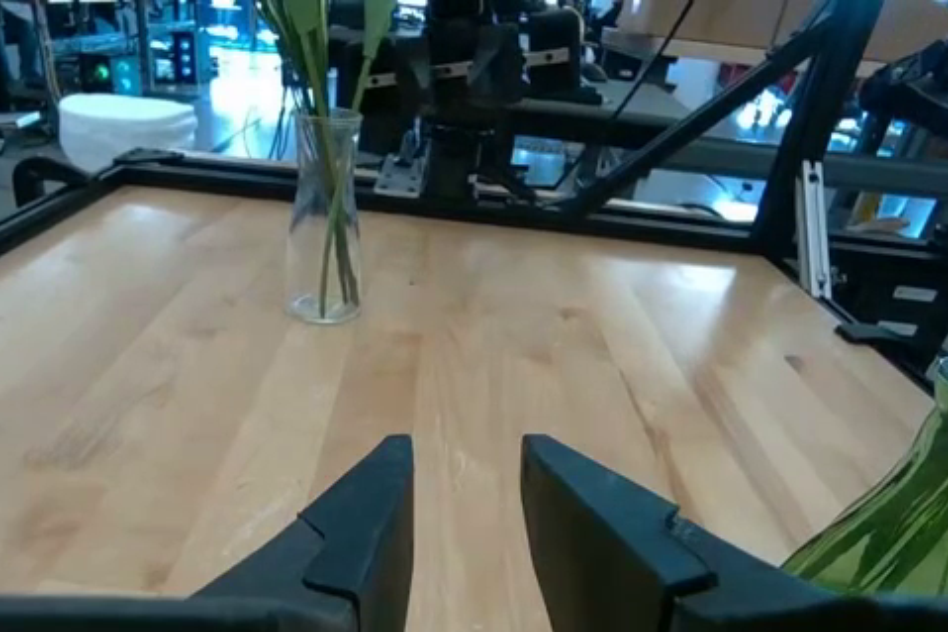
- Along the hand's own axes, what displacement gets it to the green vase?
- 6.6in to the right, 3.4in down and 3.4in forward.
